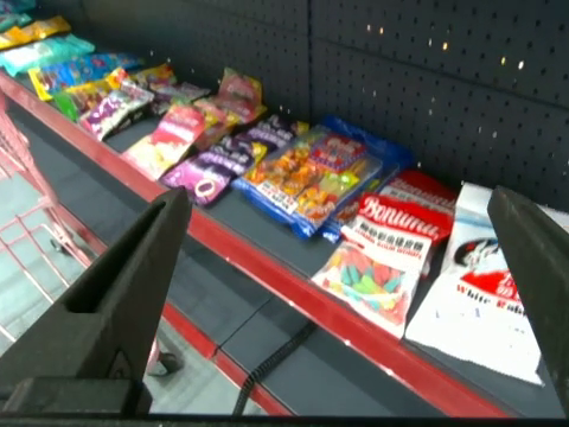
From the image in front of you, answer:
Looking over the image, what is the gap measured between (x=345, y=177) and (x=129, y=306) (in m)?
0.511

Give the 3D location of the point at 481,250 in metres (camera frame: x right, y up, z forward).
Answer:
(0.233, -0.044, 0.445)

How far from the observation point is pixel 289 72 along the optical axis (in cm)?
71.8

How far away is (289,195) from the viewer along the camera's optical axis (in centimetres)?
55.6

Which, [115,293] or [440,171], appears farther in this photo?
[440,171]

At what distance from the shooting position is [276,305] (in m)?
0.925

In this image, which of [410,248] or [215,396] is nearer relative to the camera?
[410,248]

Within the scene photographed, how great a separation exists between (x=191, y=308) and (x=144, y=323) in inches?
35.36

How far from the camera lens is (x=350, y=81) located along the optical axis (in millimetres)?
637

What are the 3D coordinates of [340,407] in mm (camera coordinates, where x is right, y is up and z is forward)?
(113, -384, 765)

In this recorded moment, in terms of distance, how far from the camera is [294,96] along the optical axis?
0.746 meters

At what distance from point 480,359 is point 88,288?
41.9 centimetres

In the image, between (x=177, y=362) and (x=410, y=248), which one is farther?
(x=177, y=362)

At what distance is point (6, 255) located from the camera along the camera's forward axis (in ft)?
4.104

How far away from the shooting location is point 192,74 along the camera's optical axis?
3.060 ft

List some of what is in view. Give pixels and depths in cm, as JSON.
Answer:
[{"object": "candy bags", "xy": [320, 166], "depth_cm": 59.7}]

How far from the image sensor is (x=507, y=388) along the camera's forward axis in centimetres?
38.0

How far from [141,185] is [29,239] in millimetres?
818
